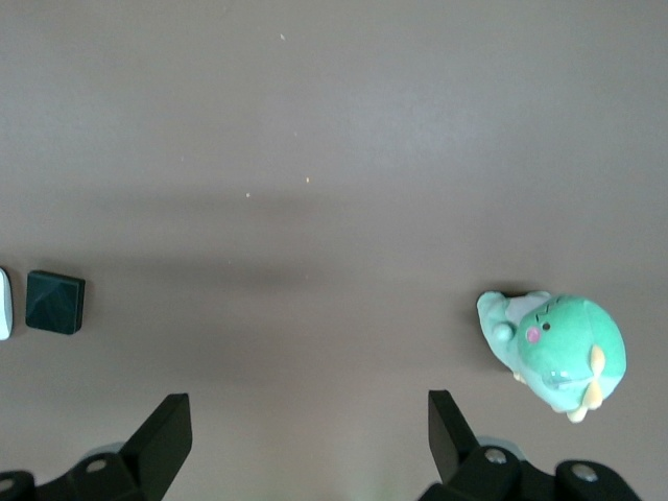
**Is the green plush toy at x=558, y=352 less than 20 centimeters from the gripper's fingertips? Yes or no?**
No.

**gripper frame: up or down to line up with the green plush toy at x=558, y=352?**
Down.

